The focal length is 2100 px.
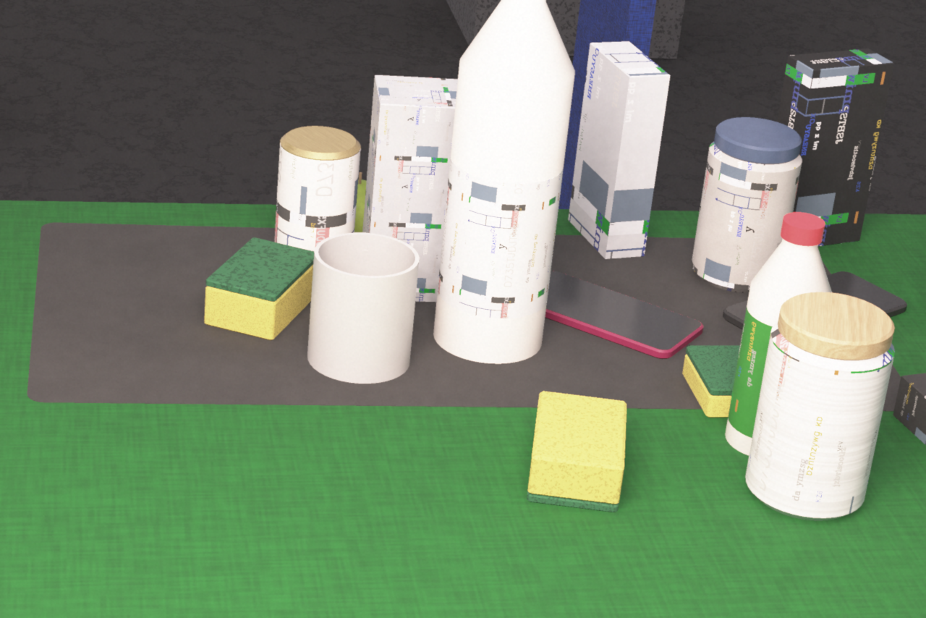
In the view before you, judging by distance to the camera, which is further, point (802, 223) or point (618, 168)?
point (618, 168)

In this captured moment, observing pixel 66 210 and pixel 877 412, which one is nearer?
pixel 877 412

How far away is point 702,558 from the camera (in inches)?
56.47

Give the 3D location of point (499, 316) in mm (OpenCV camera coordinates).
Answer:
(29, 6, 1642)

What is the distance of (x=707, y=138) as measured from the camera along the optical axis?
162.44 inches

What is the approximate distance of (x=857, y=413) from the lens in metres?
1.451

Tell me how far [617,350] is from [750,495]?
22.6 centimetres

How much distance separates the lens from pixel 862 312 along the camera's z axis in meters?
1.471

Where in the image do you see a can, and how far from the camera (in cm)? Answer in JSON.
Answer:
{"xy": [316, 186], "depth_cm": 170.5}

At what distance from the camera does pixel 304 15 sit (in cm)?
456.4

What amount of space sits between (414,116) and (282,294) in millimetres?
176

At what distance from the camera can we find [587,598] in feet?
4.522

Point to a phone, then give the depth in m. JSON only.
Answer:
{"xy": [618, 317], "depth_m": 1.736}

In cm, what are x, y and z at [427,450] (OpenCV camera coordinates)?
(-2.6, 10.3, 153.0)

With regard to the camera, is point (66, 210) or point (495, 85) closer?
point (495, 85)

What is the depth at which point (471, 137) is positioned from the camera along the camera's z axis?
5.211ft

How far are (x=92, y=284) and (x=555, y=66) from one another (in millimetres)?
432

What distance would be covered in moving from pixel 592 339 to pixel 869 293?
27.3cm

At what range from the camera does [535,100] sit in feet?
5.132
